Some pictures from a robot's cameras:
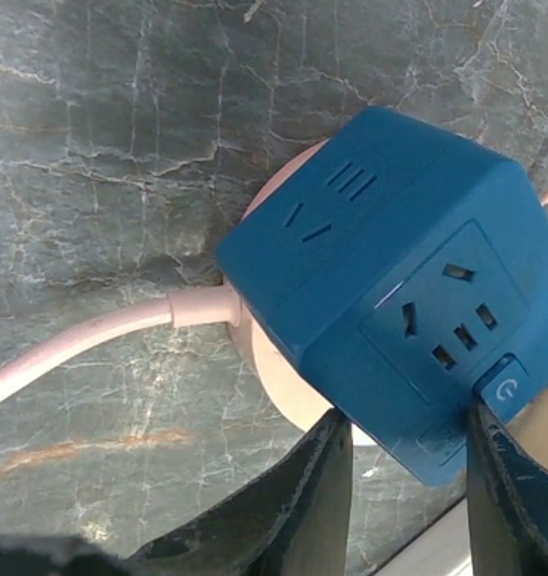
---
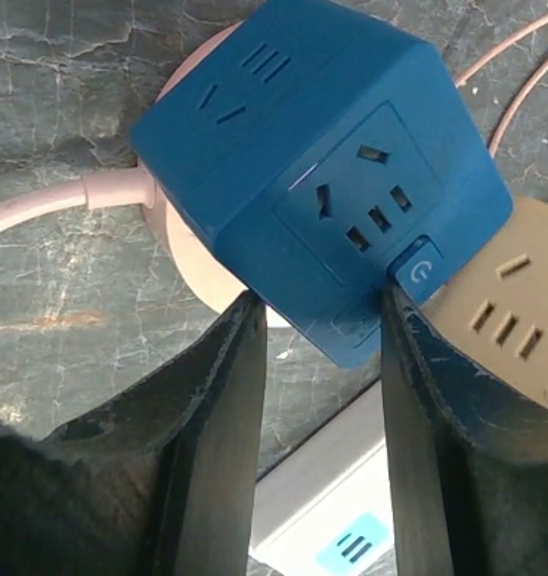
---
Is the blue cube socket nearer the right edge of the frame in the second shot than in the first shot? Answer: no
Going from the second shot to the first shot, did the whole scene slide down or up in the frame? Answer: down
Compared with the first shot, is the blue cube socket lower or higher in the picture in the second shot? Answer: higher
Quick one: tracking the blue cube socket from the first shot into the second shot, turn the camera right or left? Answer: left
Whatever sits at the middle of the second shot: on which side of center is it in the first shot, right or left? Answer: right
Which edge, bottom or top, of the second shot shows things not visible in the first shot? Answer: bottom
